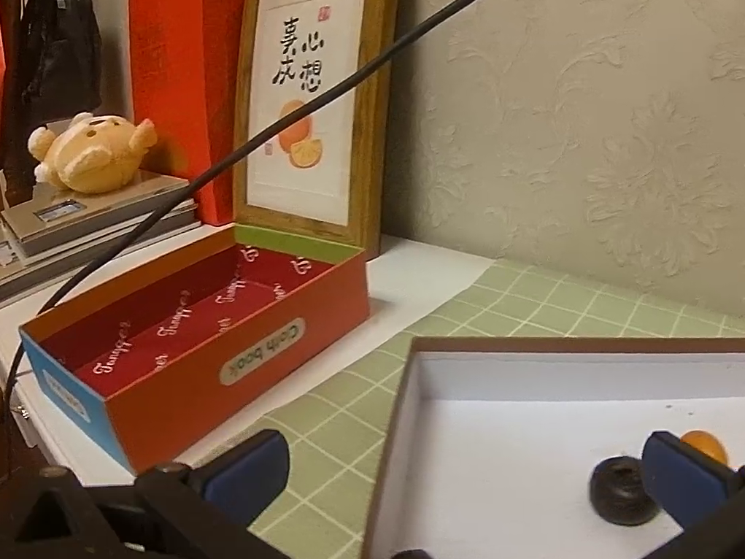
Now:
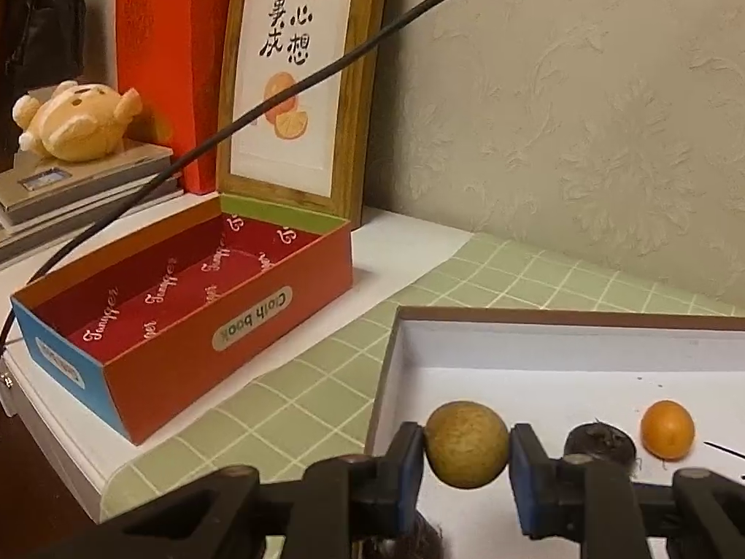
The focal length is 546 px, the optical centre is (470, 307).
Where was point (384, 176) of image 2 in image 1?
[402, 203]
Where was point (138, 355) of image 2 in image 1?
[142, 389]
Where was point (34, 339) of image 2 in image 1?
[42, 372]
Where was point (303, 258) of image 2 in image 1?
[314, 288]
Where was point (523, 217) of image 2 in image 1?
[546, 241]
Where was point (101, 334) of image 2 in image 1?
[111, 367]
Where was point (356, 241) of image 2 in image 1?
[372, 271]
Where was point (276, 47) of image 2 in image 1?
[288, 75]
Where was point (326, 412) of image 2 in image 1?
[338, 448]
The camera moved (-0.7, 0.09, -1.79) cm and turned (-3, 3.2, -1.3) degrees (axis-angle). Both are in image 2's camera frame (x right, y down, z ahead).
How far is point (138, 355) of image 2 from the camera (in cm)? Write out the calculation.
Same point in image 1: (142, 389)
Lens distortion: too large to triangulate
Depth ≈ 26.6 cm
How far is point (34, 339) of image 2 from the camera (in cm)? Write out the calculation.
Same point in image 1: (42, 372)
Lens distortion: too large to triangulate
Depth ≈ 29.8 cm
